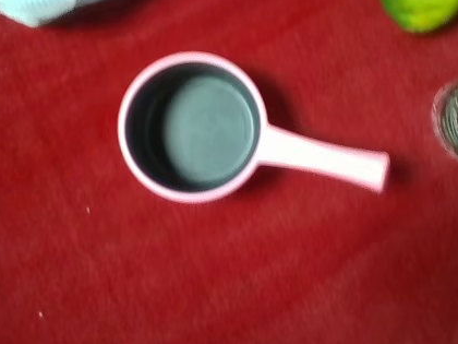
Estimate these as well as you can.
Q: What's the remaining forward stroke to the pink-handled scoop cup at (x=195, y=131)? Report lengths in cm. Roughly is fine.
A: 29 cm
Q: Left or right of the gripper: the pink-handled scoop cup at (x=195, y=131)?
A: left
